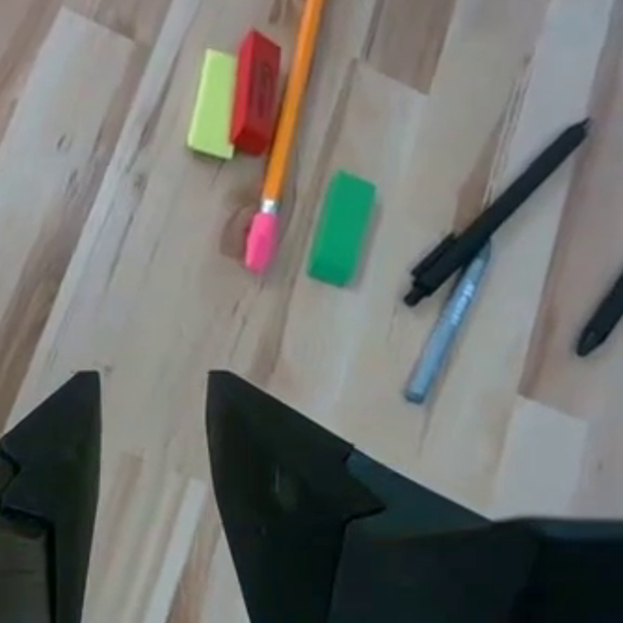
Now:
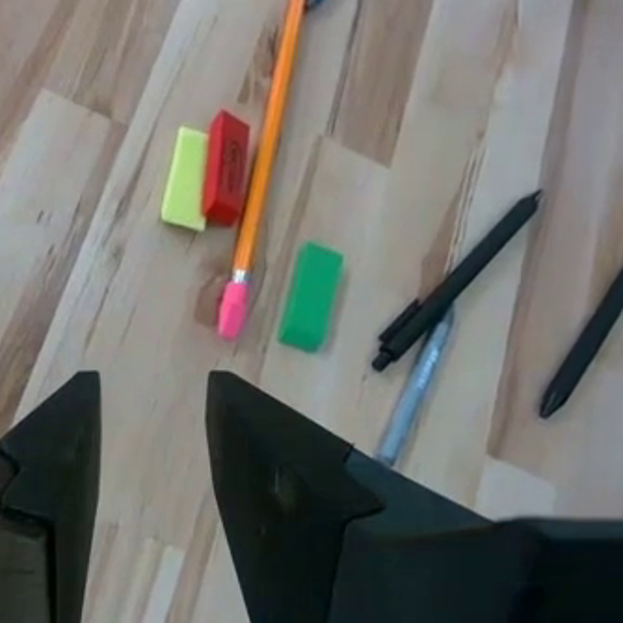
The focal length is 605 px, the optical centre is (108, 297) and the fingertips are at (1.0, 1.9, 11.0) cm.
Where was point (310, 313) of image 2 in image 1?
[340, 246]
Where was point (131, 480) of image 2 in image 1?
[156, 412]
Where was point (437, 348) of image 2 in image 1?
[473, 282]
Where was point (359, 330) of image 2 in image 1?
[391, 263]
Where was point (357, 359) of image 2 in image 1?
[389, 294]
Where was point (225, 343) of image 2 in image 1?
[253, 275]
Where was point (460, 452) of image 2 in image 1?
[490, 391]
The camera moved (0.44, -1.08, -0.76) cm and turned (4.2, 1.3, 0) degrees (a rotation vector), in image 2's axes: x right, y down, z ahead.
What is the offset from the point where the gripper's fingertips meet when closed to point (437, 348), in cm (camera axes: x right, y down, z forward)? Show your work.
Match in image 1: (473, 282)
Lens distortion: small
With the camera's turn undone = (473, 282) rotated by (-4.2, -1.3, 0) degrees = (455, 326)
Shift in y = 326 − 348 = -22 px
Pixels from centre = 326 − 297 = 29 px
Depth = (focal length × move down − pixels from centre × move ahead) ÷ shift = (605 × (-1.08) − 29 × (-0.76)) ÷ (-22) = (-653.4 − (-22.04)) ÷ (-22) = -631.36 ÷ (-22) = 28.7 cm
Right of the camera ≈ 15.8 cm
Down from the camera ≈ 2.4 cm
Offset = (right, down, depth) − fingertips = (15.8, 2.4, 28.7) − (1.0, 1.9, 11.0) = (14.8, 0.5, 17.7) cm
Would closing now pinch that exact spot? no
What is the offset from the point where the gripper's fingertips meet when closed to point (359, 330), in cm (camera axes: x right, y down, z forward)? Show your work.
Match in image 1: (391, 263)
Lens distortion: small
With the camera's turn undone = (391, 263) rotated by (-4.2, -1.3, 0) degrees = (374, 308)
Shift in y = 308 − 330 = -22 px
Pixels from centre = 308 − 297 = 11 px
Depth = (focal length × move down − pixels from centre × move ahead) ÷ shift = (605 × (-1.08) − 11 × (-0.76)) ÷ (-22) = (-653.4 − (-8.36)) ÷ (-22) = -645.04 ÷ (-22) = 29.3 cm
Right of the camera = (x − centre x) × depth ÷ focal length = (359 − 108) × 29.3 ÷ 605 = 12.2 cm
Down from the camera = (y − centre y) × depth ÷ focal length = (330 − 297) × 29.3 ÷ 605 = 1.6 cm
Offset = (right, down, depth) − fingertips = (12.2, 1.6, 29.3) − (1.0, 1.9, 11.0) = (11.2, -0.3, 18.3) cm
Would closing now pinch that exact spot? no
